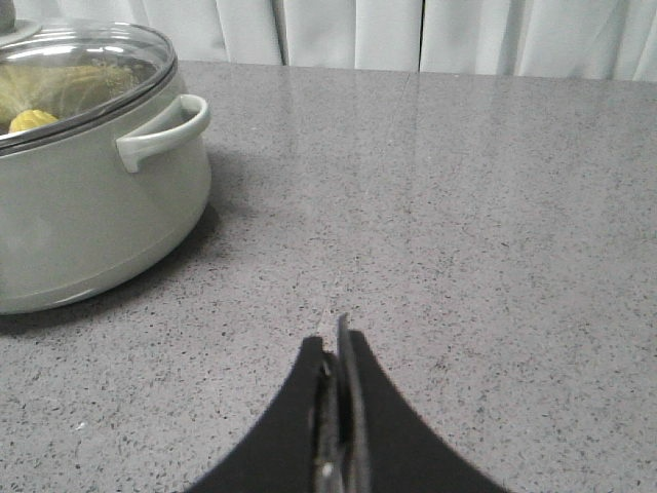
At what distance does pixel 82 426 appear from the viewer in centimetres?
29.6

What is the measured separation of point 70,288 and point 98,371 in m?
0.059

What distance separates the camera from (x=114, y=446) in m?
0.285

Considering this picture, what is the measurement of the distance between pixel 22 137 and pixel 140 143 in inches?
2.45

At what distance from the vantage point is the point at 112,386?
0.316 meters

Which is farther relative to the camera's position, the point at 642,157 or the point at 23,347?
the point at 642,157

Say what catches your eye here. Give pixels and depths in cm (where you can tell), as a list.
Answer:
- corn (31, 119)
- pot (92, 204): 32.1 cm

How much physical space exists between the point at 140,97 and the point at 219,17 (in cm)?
45.7

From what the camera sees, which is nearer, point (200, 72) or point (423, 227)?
point (423, 227)

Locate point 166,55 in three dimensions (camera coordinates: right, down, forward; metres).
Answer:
(-0.119, -0.134, 0.382)

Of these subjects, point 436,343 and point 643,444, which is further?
point 436,343

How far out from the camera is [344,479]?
0.331ft

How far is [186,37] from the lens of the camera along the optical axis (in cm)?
75.9

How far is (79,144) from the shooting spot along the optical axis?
299 millimetres

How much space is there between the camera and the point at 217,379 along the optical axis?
31.6 centimetres

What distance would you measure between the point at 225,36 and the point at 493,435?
655mm

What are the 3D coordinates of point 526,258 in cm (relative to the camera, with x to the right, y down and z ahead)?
(15.4, 1.8, 39.0)

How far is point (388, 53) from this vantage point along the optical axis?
69.7 cm
